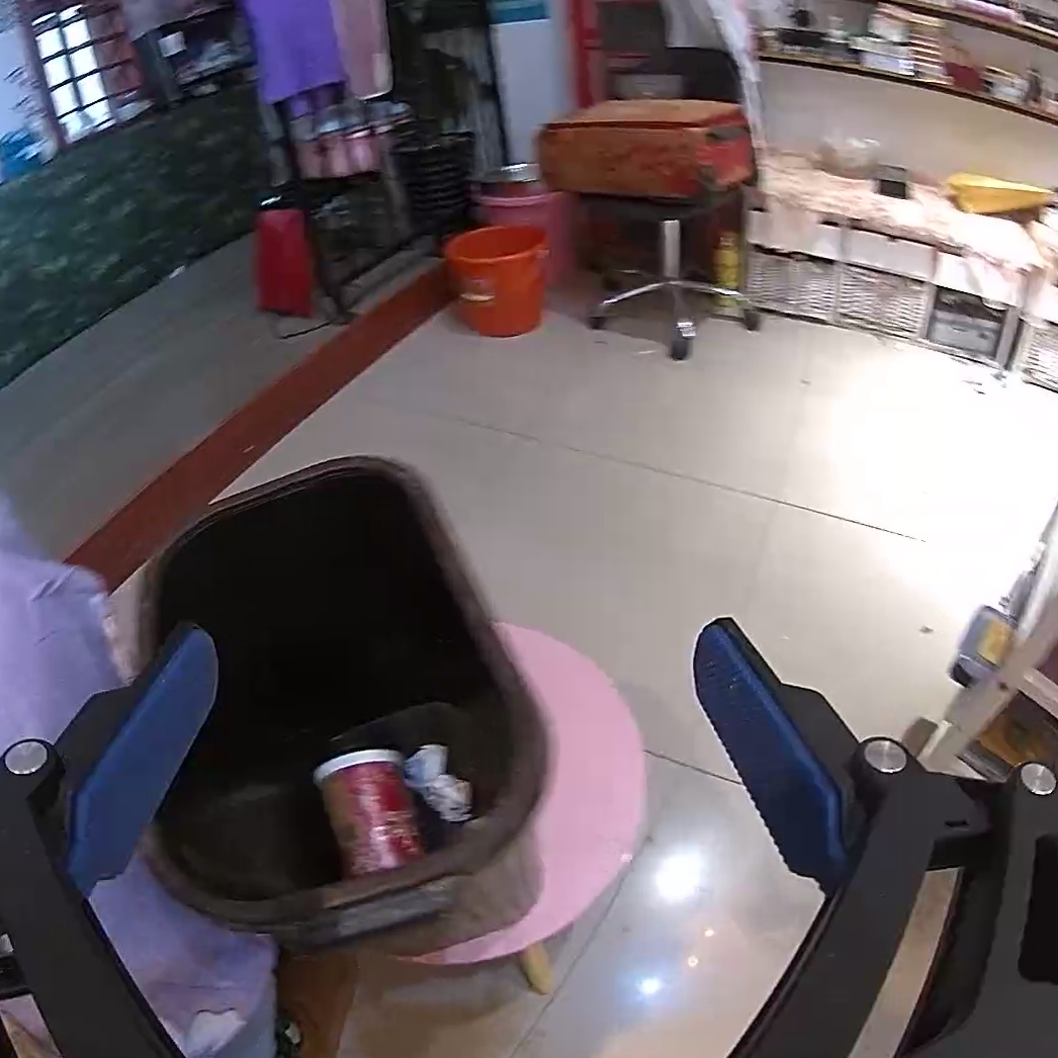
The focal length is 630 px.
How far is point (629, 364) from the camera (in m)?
1.556
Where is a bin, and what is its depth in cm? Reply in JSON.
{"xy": [305, 594], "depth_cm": 47.0}
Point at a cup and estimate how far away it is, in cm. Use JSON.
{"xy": [371, 816], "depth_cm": 43.0}
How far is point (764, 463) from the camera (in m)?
1.187
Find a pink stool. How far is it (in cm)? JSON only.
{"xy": [589, 776], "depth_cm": 49.7}
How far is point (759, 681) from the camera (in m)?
0.086
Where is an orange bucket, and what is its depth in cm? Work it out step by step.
Location: (498, 280)
Edges: (452, 288), (551, 272)
Size in pixels = sqrt((551 - 452)^2 + (288 - 272)^2) = 100 px
Actual size: about 28.5 cm
Distance from the camera = focal length * actual size / size in pixels = 630 * 28.5 / 100 = 179.6 cm
